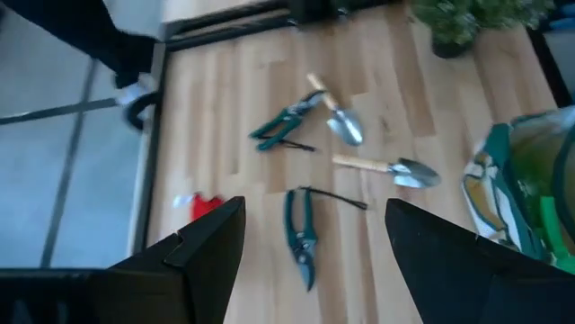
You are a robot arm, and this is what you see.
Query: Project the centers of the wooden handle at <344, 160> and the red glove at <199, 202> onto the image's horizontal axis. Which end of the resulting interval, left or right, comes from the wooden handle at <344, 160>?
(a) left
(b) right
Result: (b) right
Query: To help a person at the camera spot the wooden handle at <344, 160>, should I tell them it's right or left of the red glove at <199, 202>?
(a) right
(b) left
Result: (a) right
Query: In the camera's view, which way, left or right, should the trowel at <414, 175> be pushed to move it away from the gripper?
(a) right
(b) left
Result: (a) right
